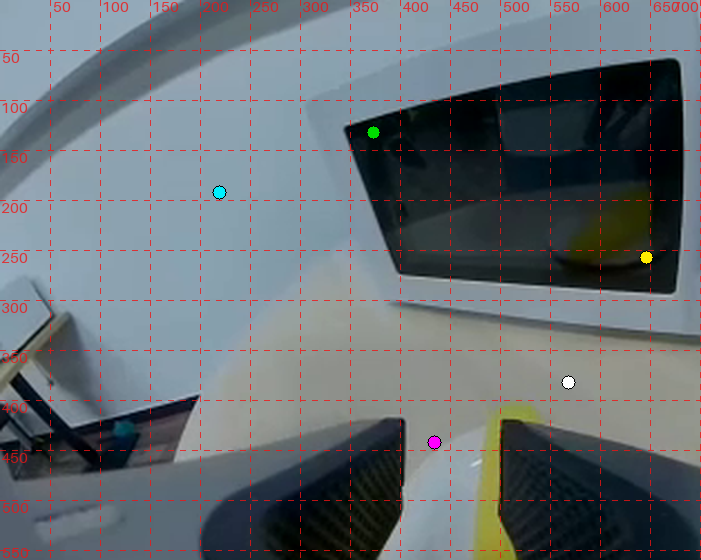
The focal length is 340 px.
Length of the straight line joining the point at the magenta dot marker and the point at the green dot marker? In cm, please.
Around 26.0 cm.
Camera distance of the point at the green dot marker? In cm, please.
Around 28.2 cm.
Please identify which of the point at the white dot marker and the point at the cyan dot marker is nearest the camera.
The point at the white dot marker.
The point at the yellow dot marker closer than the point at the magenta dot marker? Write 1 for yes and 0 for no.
1
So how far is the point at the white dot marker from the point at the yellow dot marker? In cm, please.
Around 11.5 cm.
